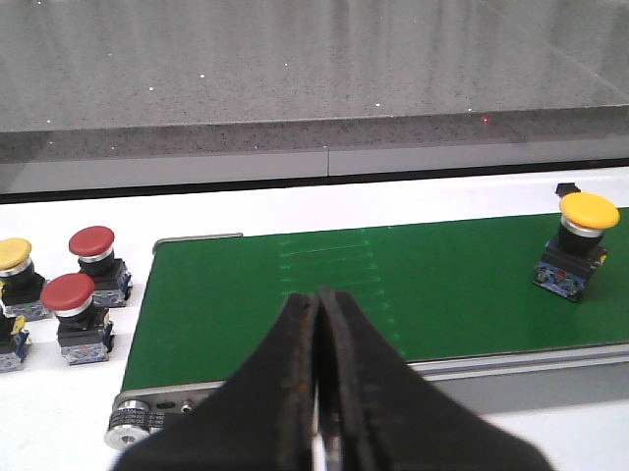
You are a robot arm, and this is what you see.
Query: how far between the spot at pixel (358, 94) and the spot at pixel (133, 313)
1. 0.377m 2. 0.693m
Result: 1
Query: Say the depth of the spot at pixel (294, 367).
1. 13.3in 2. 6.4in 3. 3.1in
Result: 3
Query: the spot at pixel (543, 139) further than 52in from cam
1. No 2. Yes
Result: 1
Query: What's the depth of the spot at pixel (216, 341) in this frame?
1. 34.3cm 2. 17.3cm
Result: 1
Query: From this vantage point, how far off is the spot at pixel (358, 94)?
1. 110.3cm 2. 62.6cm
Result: 2
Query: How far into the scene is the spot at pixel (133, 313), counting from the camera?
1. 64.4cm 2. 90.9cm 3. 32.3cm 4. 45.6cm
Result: 4
